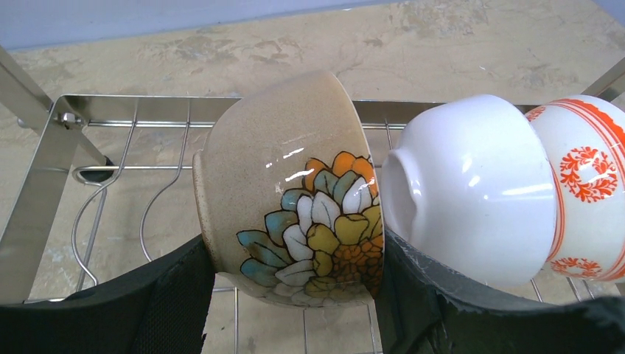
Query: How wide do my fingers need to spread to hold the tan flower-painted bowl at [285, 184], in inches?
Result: 2.4
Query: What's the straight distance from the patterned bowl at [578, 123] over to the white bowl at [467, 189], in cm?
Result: 7.9
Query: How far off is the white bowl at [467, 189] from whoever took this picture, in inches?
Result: 5.5
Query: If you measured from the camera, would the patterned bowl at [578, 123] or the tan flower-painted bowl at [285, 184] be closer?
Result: tan flower-painted bowl
